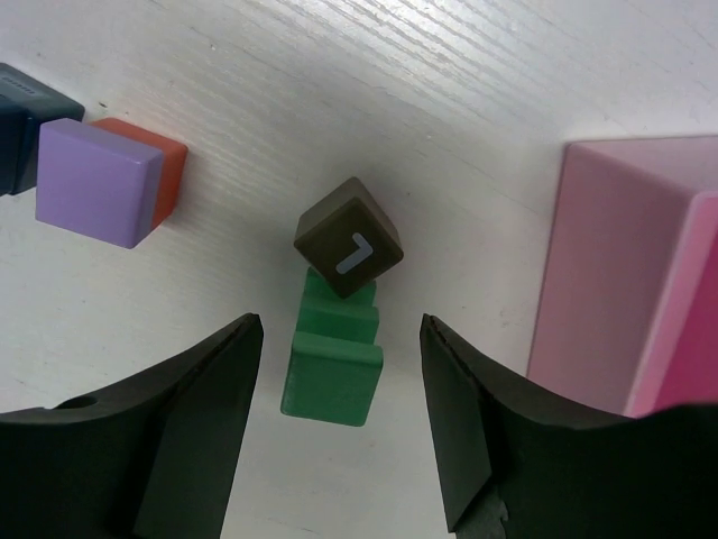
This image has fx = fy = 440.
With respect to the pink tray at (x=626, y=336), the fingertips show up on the left side of the frame.
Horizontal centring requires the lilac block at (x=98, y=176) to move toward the right.
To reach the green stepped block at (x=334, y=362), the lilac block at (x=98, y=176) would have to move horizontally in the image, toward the right.
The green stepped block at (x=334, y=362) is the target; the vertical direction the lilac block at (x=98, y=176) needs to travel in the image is down.
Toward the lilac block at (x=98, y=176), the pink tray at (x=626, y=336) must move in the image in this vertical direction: up.
